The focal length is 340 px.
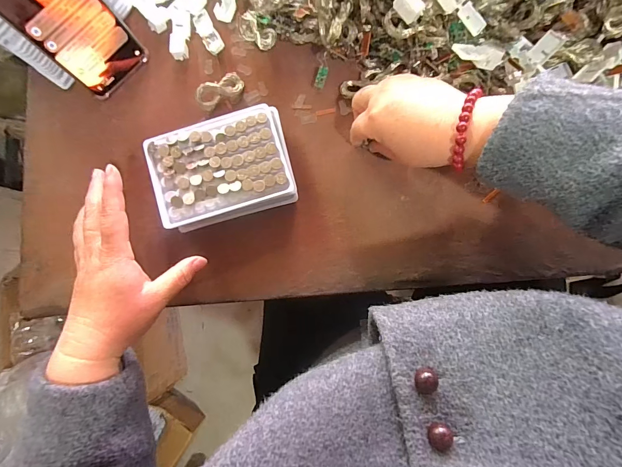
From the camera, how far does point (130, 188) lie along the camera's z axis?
1.200 feet

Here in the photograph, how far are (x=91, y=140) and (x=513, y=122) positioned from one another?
16.50 inches

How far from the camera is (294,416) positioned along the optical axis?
0.635 feet

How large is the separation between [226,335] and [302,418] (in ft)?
3.134

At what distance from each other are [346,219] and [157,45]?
0.303 m

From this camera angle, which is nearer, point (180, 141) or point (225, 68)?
point (180, 141)

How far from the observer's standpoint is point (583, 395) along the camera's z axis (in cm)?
18.4

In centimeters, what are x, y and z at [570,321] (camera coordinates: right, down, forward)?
(15.7, 5.3, 20.3)

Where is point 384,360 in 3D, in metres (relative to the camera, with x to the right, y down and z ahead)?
(0.047, 0.081, 0.214)

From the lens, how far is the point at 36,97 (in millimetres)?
394

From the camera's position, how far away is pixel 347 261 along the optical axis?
0.350 m

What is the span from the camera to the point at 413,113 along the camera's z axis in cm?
26.7

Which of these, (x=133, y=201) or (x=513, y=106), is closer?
(x=513, y=106)

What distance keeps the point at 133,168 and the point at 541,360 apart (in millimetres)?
403

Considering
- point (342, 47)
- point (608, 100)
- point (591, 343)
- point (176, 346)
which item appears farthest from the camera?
point (176, 346)

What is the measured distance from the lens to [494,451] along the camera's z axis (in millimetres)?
193

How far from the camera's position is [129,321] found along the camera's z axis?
270 millimetres

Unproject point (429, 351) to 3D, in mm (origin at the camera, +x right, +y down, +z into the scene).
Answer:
(74, 74, 211)

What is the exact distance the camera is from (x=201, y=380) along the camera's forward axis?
108.8cm

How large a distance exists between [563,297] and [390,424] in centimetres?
13.4

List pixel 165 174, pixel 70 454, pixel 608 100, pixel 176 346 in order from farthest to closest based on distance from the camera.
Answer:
pixel 176 346, pixel 165 174, pixel 70 454, pixel 608 100

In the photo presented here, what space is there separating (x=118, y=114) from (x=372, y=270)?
0.338 meters
